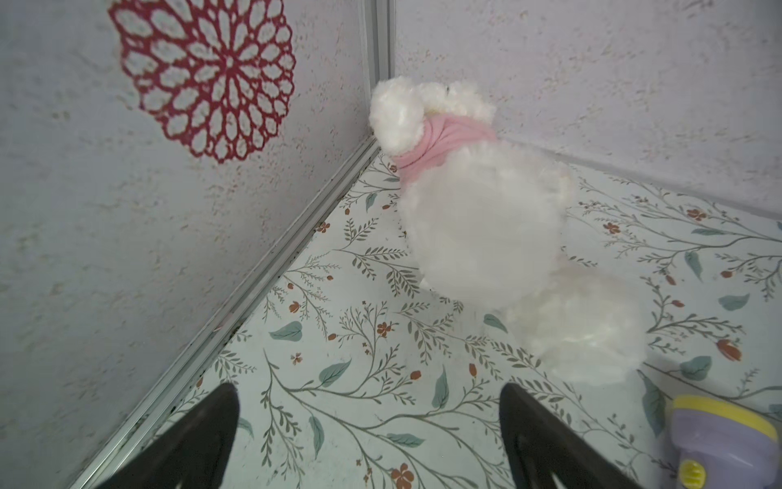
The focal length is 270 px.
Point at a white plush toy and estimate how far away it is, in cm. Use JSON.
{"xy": [487, 194], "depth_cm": 11.0}
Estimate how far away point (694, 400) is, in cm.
18.7
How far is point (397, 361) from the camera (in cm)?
24.9
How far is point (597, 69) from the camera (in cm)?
31.2
